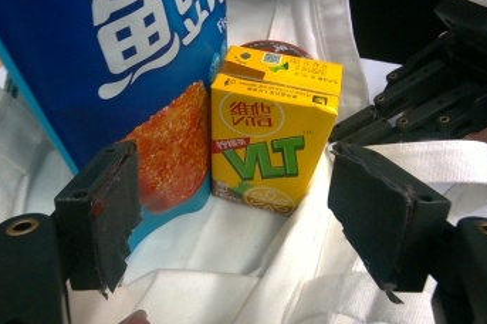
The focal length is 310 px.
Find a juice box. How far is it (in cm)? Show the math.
Location: (271, 135)
Edge pixels: (211, 121), (326, 141)
Span in pixels = sqrt((326 - 211)**2 + (141 - 121)**2) = 117 px
True span ~ 6.2 cm
Depth = focal length * true span / span in pixels = 310 * 6.2 / 117 = 16.4 cm
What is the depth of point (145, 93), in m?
0.135
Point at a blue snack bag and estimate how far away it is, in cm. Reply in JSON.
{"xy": [119, 68], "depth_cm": 12.0}
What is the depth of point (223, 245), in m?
0.215
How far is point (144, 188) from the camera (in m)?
0.173
